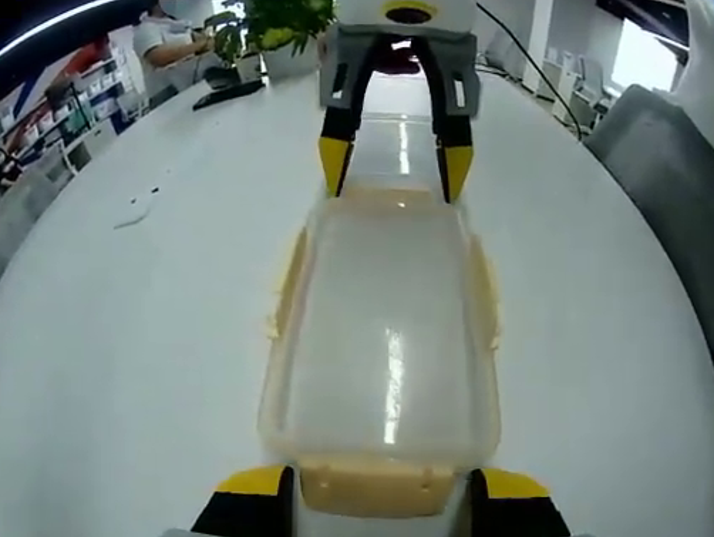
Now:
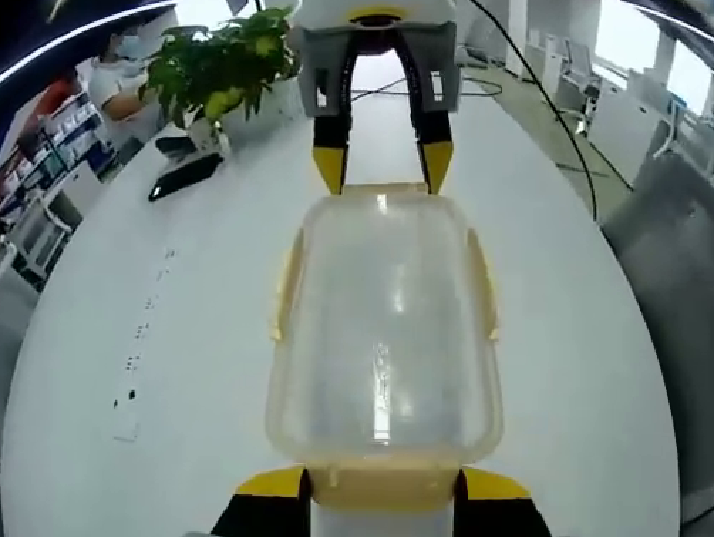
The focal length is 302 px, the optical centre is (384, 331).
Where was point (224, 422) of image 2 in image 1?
[244, 184]
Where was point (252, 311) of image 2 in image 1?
[289, 135]
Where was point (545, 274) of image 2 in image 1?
[531, 143]
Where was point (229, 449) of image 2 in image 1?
[243, 198]
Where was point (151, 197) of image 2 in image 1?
[194, 107]
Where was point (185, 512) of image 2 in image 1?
[168, 256]
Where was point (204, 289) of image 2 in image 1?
[245, 132]
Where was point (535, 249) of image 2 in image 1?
[523, 133]
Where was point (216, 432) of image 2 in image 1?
[234, 191]
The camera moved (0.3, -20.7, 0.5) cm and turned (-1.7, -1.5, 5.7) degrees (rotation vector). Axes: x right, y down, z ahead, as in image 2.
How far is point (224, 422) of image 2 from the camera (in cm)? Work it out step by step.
Match in image 1: (244, 184)
Lens distortion: too large to triangulate
Estimated depth ≈ 22.7 cm
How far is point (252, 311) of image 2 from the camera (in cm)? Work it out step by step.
Match in image 1: (289, 135)
Lens distortion: too large to triangulate
Estimated depth ≈ 27.9 cm
